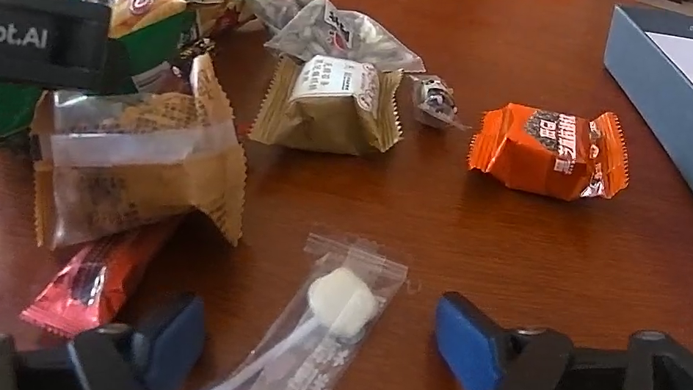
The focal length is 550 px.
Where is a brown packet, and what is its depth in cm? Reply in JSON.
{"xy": [328, 105], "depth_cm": 21.2}
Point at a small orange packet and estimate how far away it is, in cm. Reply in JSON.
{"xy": [539, 151], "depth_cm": 19.7}
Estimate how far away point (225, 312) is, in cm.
16.7
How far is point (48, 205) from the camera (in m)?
0.157
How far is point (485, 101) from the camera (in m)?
0.268
